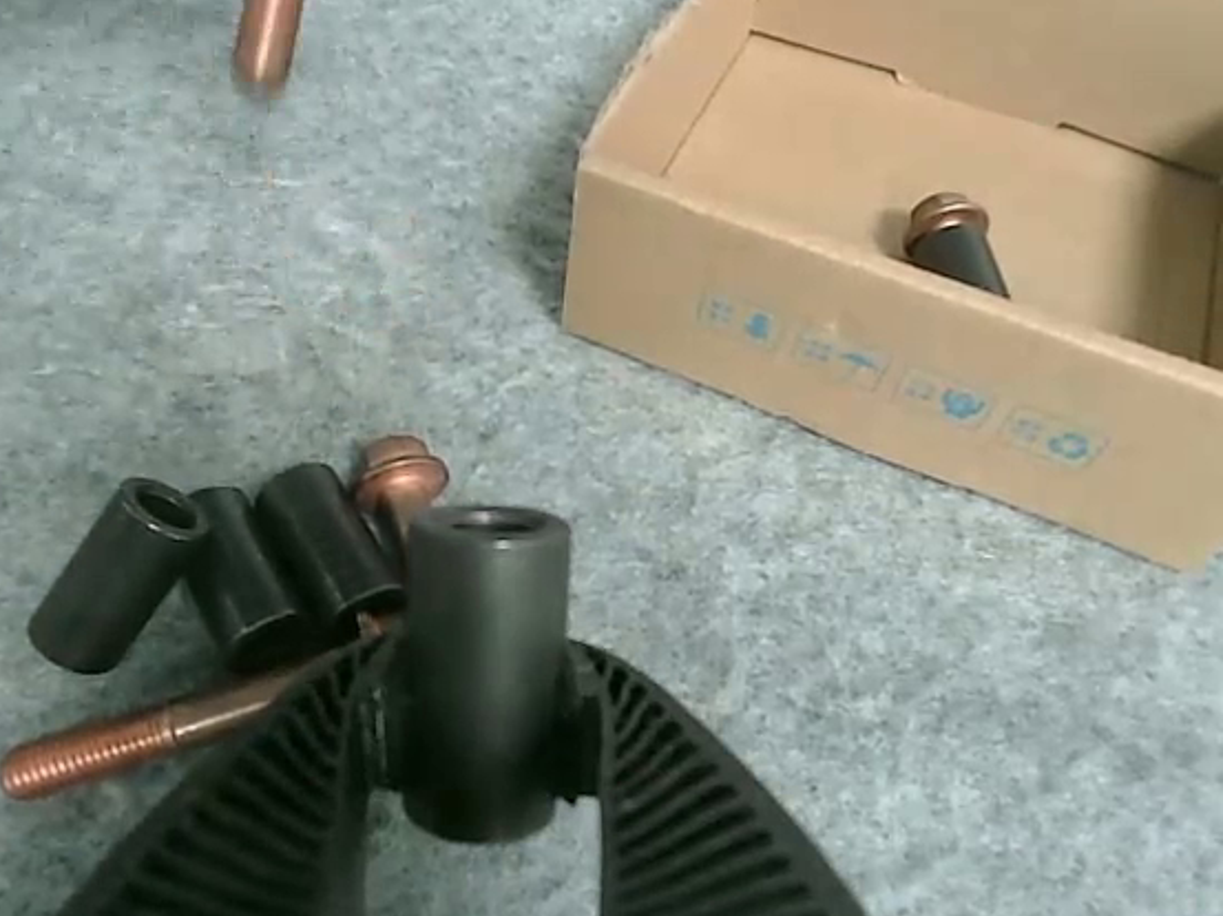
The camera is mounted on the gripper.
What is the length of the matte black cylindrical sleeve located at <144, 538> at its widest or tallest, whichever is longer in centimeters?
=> 3.6 centimetres.
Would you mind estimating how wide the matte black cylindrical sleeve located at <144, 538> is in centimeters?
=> 1.8 centimetres.
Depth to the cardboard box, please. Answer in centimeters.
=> 30.7 centimetres.
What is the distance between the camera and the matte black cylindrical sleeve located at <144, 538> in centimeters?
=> 17.2 centimetres.
